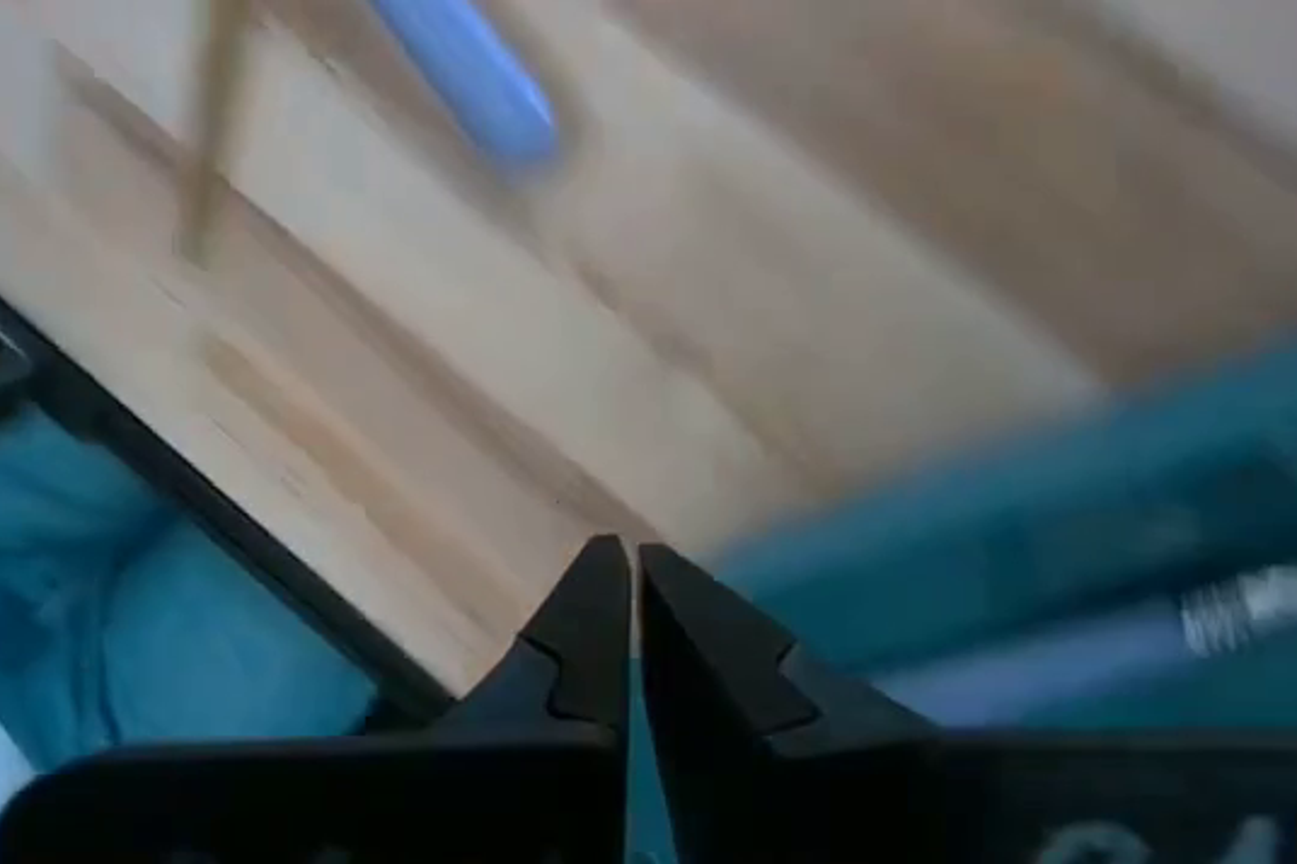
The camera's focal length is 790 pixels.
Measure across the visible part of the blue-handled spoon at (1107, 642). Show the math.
True size ≈ 1.7 cm
Opposite edges: (1098, 612), (1122, 691)
Apparent size = √((1122 - 1098)² + (691 - 612)²) = 83 px
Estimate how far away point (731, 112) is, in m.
0.15
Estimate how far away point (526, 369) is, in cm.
18.9
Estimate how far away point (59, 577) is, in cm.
50.5
